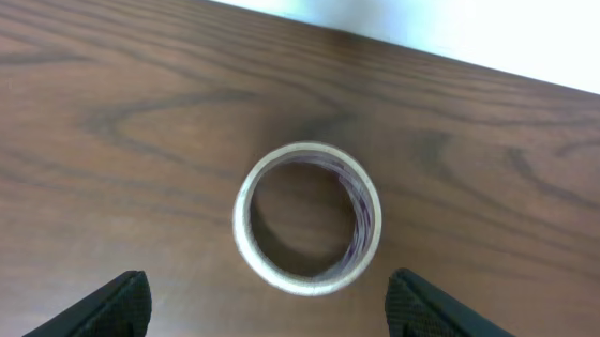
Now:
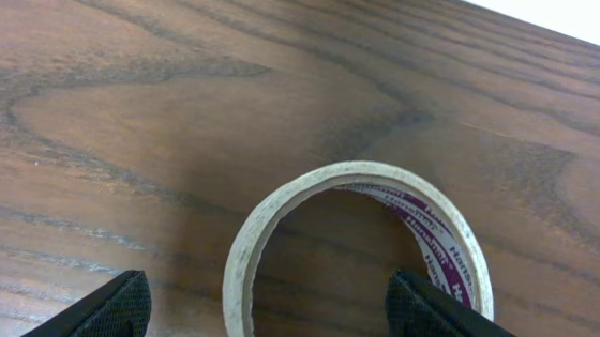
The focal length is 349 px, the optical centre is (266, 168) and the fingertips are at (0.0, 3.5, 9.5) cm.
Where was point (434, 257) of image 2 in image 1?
[355, 198]
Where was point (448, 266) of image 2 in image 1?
[361, 202]
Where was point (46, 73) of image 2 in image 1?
[129, 103]
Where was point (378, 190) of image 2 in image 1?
[319, 160]
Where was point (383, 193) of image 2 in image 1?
[322, 161]
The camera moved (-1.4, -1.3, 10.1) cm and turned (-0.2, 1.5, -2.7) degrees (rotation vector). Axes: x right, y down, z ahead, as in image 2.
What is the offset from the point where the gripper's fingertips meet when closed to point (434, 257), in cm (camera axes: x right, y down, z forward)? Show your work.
Same point in image 1: (355, 198)
Lens distortion: small
Without the rotation = (355, 198) rotated by (0.2, -1.5, 2.7) degrees = (344, 201)
Shift in x = 344 - 434 = -90 px
Pixels from centre = 344 - 266 = 78 px
Depth = (focal length * move right - pixels from centre * move ahead) / shift = (349 * (-1.4) - 78 * 10.1) / (-90) = (-488.6 - 787.8) / (-90) = -1276.4 / (-90) = 14.2 cm
Right of the camera = (x - centre x) * depth / focal length = (434 - 266) * 14.2 / 349 = 6.8 cm
Down from the camera = (y - centre y) * depth / focal length = (257 - 168) * 14.2 / 349 = 3.6 cm
Offset = (right, down, depth) - fingertips = (6.8, 3.6, 14.2) - (0.0, 3.5, 9.5) = (6.8, 0.1, 4.7) cm
Is that point where the fingertips would close? no
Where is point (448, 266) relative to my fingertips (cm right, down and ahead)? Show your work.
Same point in image 1: (361, 202)
Lens distortion: small
Without the rotation = (361, 202) rotated by (0.2, -1.5, 2.7) degrees = (350, 205)
Shift in x = 350 - 448 = -98 px
Pixels from centre = 350 - 266 = 84 px
Depth = (focal length * move right - pixels from centre * move ahead) / shift = (349 * (-1.4) - 84 * 10.1) / (-98) = (-488.6 - 848.4) / (-98) = -1337 / (-98) = 13.6 cm
Right of the camera = (x - centre x) * depth / focal length = (448 - 266) * 13.6 / 349 = 7.1 cm
Down from the camera = (y - centre y) * depth / focal length = (266 - 168) * 13.6 / 349 = 3.8 cm
Offset = (right, down, depth) - fingertips = (7.1, 3.8, 13.6) - (0.0, 3.5, 9.5) = (7.1, 0.3, 4.1) cm
Is that point where the fingertips would close? no
